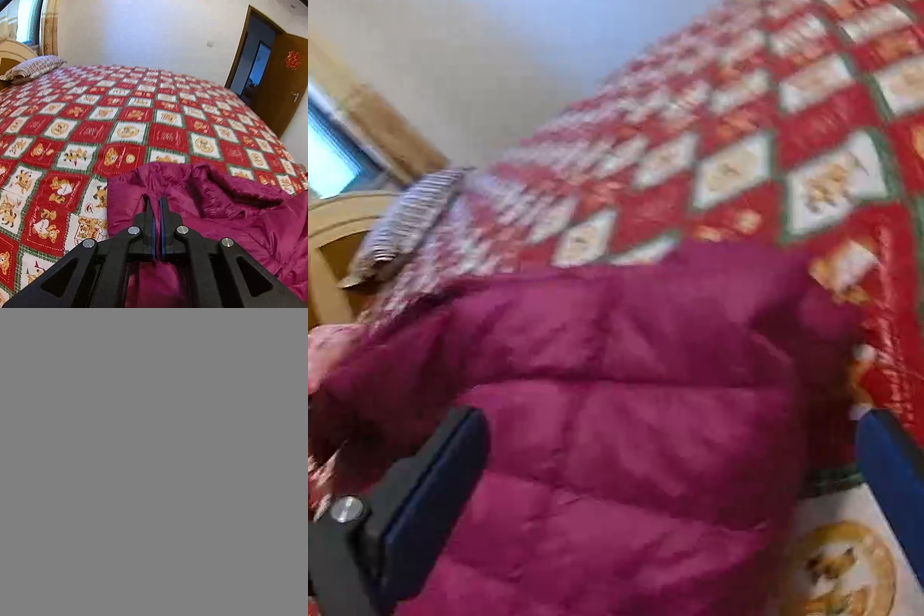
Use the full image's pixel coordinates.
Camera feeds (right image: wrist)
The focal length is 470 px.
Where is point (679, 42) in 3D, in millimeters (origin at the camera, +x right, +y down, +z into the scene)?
(140, -636, 996)

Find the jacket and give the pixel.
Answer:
(588,447)

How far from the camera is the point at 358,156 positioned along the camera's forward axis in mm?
1969

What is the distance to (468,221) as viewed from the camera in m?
1.183

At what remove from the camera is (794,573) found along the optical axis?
0.157m

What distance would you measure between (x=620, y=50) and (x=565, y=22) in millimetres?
307

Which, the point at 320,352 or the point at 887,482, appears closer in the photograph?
the point at 887,482

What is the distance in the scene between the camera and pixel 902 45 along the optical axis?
1.101 ft

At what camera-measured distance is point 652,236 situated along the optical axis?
1.413ft

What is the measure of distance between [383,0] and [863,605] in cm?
282.8

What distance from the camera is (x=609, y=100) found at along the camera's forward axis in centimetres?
99.7

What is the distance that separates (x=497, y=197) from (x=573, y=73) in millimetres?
1378

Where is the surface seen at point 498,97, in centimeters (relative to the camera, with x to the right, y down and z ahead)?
(-64.8, -110.1, 227.2)

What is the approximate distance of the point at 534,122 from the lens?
235.4 cm

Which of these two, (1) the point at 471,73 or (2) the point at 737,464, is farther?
(1) the point at 471,73

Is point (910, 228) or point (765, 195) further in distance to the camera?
point (765, 195)

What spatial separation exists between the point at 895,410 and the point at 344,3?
9.727 ft

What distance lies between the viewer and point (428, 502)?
87mm
